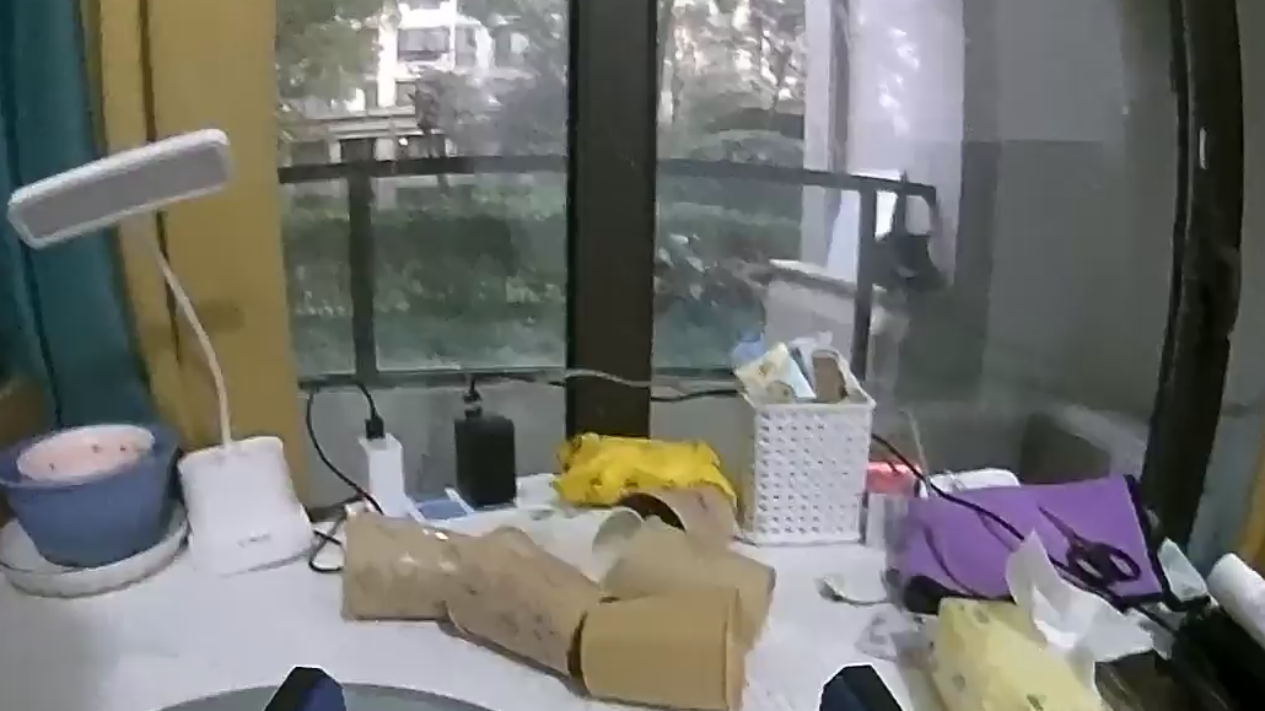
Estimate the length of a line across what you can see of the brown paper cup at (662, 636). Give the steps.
True size ≈ 5.6 cm
Opposite edges: (662, 596), (662, 706)
Size in pixels = 706 - 596 = 110 px
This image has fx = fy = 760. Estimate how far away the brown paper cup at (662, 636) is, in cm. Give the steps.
Distance = focal length × true size / size in pixels = 760 × 5.6 / 110 = 38.7 cm
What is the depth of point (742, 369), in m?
0.57
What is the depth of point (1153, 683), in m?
0.27
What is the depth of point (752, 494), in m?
0.57
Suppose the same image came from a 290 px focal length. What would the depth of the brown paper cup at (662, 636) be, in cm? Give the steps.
Distance = focal length × true size / size in pixels = 290 × 5.6 / 110 = 14.8 cm
